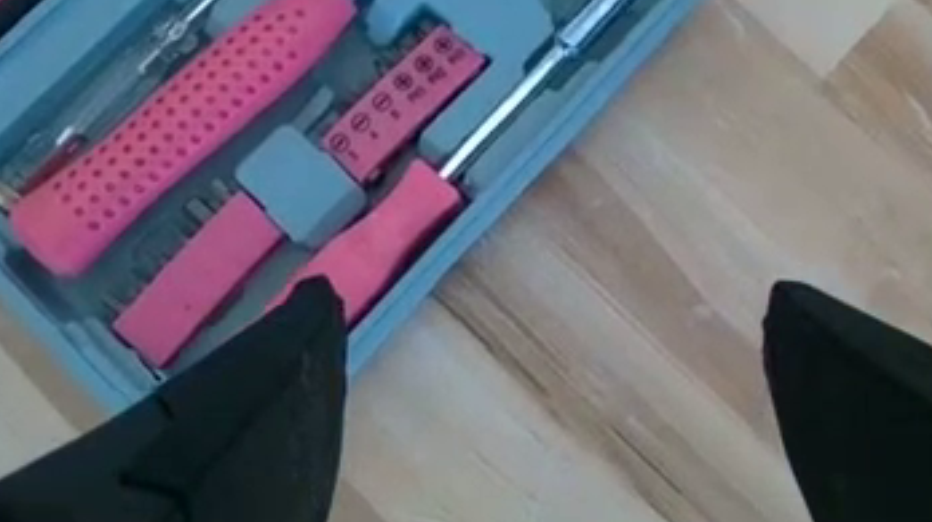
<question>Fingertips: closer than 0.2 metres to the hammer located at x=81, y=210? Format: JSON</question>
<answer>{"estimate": true}</answer>
